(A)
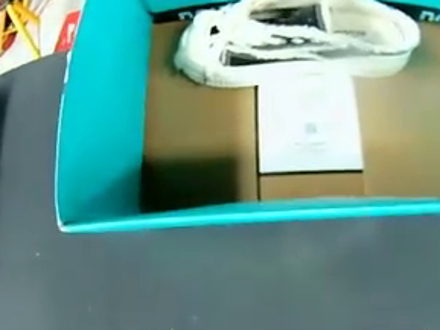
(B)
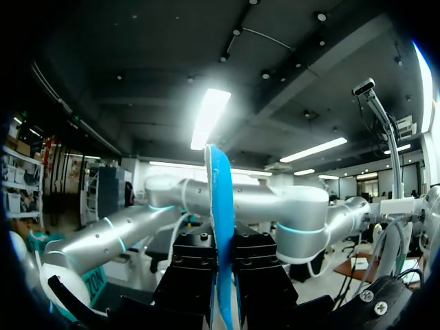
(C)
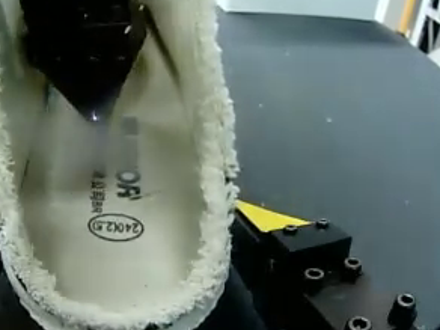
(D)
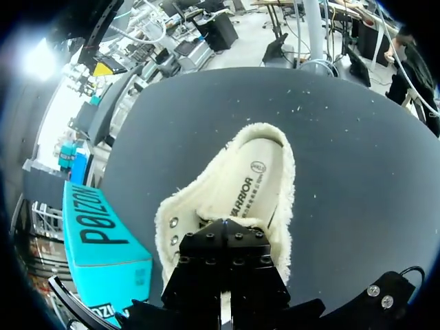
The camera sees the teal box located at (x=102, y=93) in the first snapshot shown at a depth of 0.30 m.
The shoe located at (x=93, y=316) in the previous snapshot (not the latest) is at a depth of 0.07 m.
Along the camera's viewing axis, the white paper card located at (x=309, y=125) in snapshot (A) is 0.35 m out.
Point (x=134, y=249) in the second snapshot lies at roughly 1.03 m from the camera.
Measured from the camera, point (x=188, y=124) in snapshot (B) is 3.67 m away.
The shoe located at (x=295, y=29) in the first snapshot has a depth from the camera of 0.26 m.
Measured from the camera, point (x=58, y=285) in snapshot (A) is 0.40 m away.
